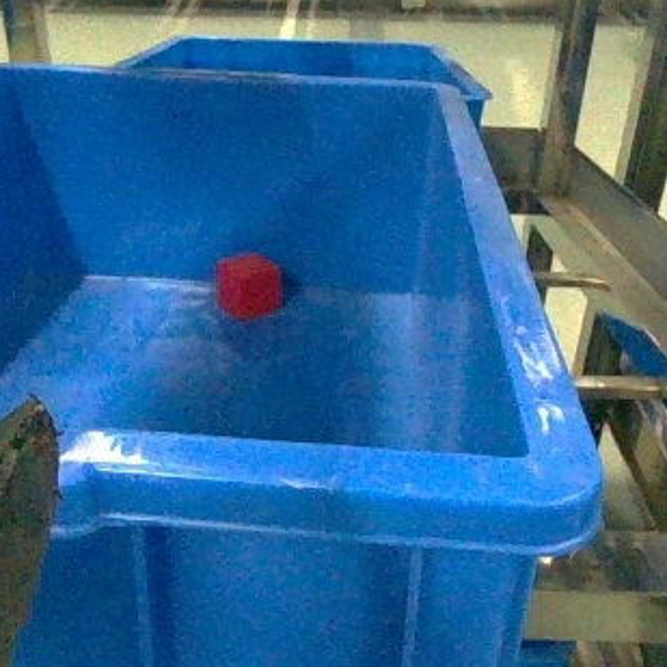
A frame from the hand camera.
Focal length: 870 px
As for the big blue crate located at (x=316, y=493) and the red magnetic block located at (x=249, y=277), the farther away is the red magnetic block.
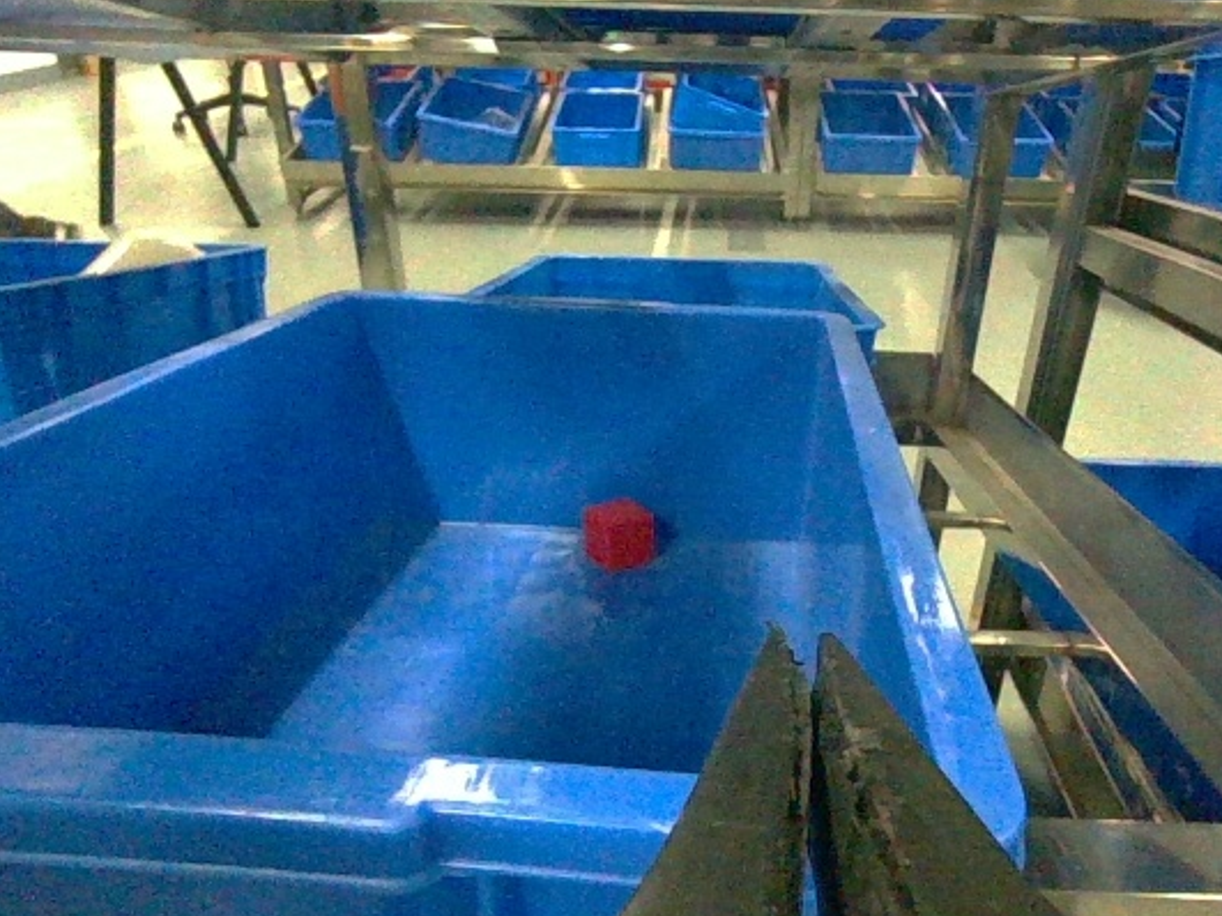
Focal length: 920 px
As for the big blue crate located at (x=321, y=719) and the red magnetic block, the farther away is the red magnetic block.
